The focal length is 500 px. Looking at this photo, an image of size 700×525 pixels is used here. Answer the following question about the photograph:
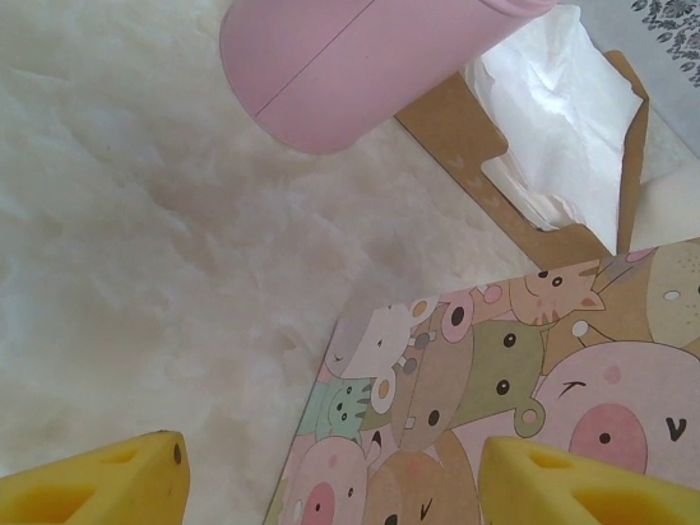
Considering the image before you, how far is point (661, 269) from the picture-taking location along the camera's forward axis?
148 mm

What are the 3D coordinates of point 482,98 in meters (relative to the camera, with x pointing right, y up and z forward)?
(0.079, 0.098, 0.305)

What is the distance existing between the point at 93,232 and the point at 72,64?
0.079m

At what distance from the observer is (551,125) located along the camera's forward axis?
37.8 centimetres

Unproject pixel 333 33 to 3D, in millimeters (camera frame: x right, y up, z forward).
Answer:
(-7, 97, 215)

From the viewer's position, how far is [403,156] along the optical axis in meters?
0.345

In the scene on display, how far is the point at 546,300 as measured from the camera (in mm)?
174

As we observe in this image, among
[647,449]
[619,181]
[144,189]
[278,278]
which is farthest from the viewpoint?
[619,181]

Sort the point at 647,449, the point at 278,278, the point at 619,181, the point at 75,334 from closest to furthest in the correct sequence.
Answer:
the point at 647,449 → the point at 75,334 → the point at 278,278 → the point at 619,181

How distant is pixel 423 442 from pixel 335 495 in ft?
0.166

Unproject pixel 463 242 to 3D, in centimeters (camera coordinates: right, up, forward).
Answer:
(8.1, 1.4, 36.4)

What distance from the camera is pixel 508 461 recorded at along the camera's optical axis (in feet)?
0.264

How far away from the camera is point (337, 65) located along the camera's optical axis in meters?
0.227

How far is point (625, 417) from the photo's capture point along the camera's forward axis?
0.434ft

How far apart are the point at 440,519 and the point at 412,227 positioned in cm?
20.6

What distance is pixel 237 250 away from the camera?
254 millimetres

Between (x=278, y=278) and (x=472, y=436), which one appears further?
(x=278, y=278)

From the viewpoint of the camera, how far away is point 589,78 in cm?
43.7

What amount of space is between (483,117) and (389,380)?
18.1cm

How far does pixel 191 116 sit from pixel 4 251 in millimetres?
110

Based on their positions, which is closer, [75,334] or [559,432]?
[559,432]

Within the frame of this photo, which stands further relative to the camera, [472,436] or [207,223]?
[207,223]

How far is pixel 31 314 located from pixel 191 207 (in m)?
0.086
